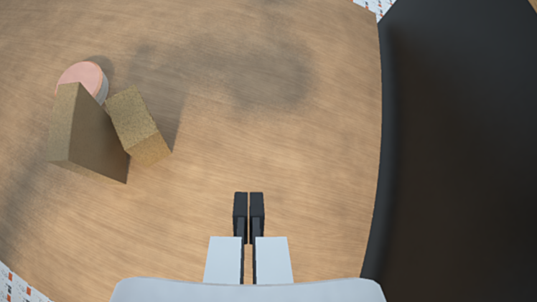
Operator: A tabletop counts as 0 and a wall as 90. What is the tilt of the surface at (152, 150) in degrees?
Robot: 90°
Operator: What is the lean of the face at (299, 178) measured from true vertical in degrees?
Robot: 90°
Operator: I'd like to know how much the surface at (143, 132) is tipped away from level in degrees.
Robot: 0°
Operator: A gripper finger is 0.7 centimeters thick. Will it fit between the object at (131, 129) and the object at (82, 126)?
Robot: no
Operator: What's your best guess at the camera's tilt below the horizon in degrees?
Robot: 70°
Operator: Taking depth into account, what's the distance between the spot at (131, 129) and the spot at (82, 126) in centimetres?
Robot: 5.2 centimeters
